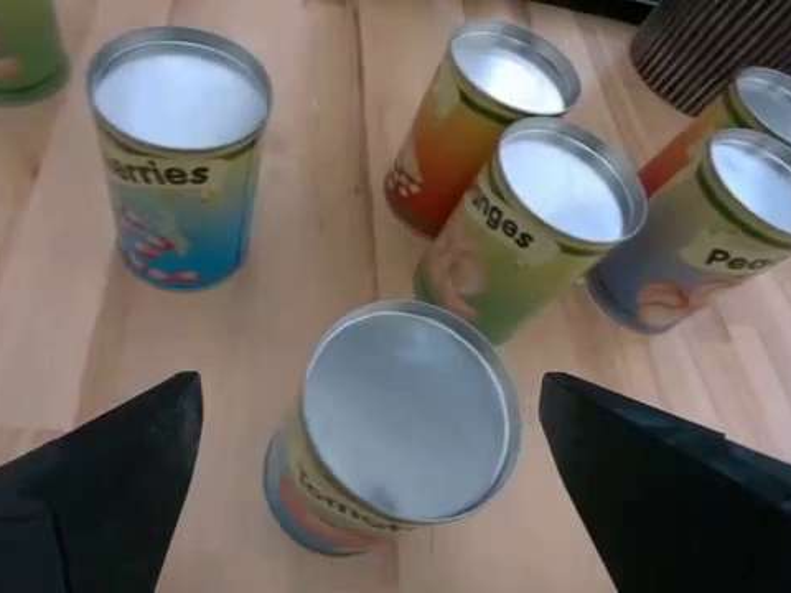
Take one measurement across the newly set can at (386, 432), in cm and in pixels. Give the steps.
Actual size ~ 6.3 cm
Endpoints: (346, 317), (419, 527)
Apparent size = sqrt((419 - 346)**2 + (527 - 317)**2) = 222 px
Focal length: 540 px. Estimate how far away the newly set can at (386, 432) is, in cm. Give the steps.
Depth = focal length * actual size / apparent size = 540 * 6.3 / 222 = 15.3 cm
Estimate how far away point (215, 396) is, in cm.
24.4
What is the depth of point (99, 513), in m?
0.07
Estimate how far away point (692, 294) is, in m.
0.28
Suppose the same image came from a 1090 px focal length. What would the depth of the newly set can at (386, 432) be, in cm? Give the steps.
Depth = focal length * actual size / apparent size = 1090 * 6.3 / 222 = 30.9 cm
